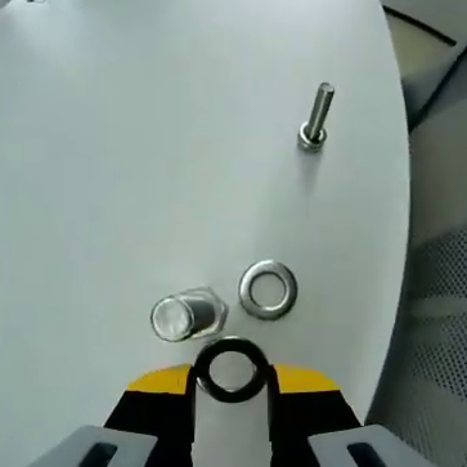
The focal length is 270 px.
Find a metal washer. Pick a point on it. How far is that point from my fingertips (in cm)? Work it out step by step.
Where the fingertips would meet: at (220, 350), depth ≈ 12.4 cm
Metal washer: at (268, 266), depth ≈ 17.4 cm
Ahead = object depth − fingertip depth = 17.4 − 12.4 = 5.0 cm
Right of the fingertips ≈ 3.0 cm
Down from the fingertips ≈ -3.7 cm
Straight-line distance = √(ahead² + right² + down²) = √(5.0² + 3.0² + (-3.7)²) = 6.9 cm
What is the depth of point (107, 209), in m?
0.193
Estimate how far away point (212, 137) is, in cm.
19.8
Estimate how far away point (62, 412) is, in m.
0.163
